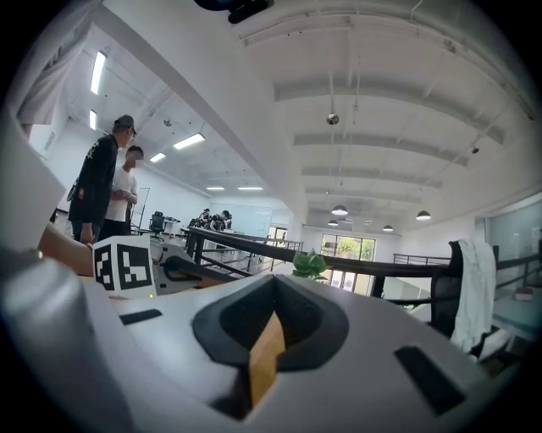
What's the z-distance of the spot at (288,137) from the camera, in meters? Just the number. 2.90
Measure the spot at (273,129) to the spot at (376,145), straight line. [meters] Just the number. 2.40
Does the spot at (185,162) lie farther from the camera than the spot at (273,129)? Yes
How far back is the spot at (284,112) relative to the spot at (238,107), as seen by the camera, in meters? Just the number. 0.98
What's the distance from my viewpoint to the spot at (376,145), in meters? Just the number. 2.29
